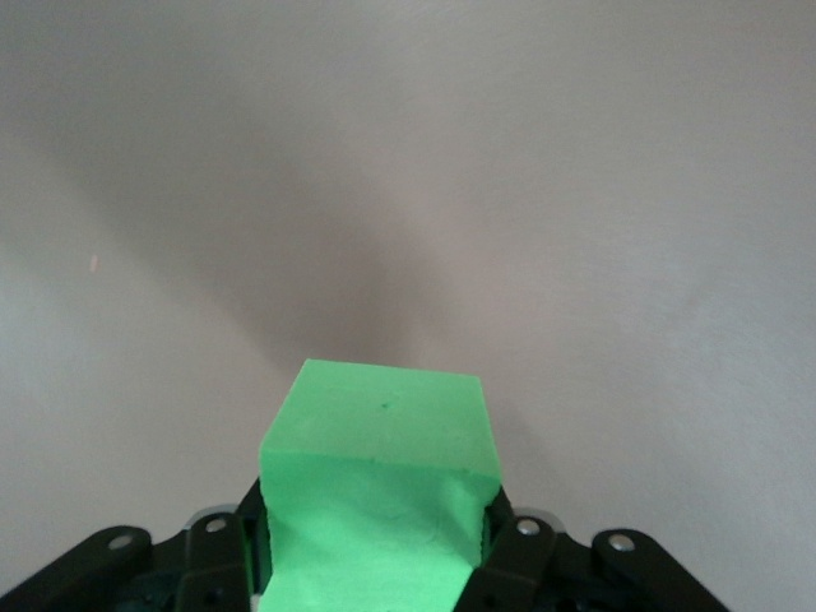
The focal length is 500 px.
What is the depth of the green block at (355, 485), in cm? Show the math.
True span ≈ 5.9 cm
Edges: (262, 485), (499, 485)
Span in the image = 499 - 262 = 237 px
Distance from the camera = focal length * true span / span in the image = 500 * 5.9 / 237 = 12.4 cm
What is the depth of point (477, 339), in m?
0.248
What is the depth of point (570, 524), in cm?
26.7
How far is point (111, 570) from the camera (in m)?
0.098
